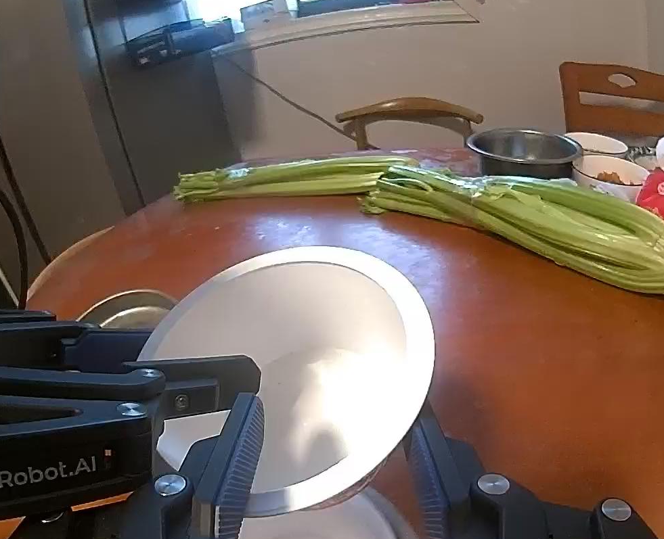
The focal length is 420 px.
Query: Please tell me the depth of the point at x=378, y=82 as seen from the camera. Reply in plain English.
Result: It's about 130.9 centimeters away.
Query: What is the true 3D distance from the point at x=331, y=166 to the point at x=289, y=85? Reply in plain English.
Result: About 93.9 centimeters, straight-line.
Query: In terms of depth, which comes first from the camera: the point at x=237, y=446 or the point at x=505, y=37? Reply in plain English.
Result: The point at x=237, y=446 is the nearer one.
Query: Nearer to camera: the point at x=254, y=278, or the point at x=289, y=85? Reply in plain English.
Result: The point at x=254, y=278 is closer to the camera.
Query: Estimate the camera's range to the point at x=493, y=18. Reply in plain English.
Result: 109.3 centimeters from the camera.
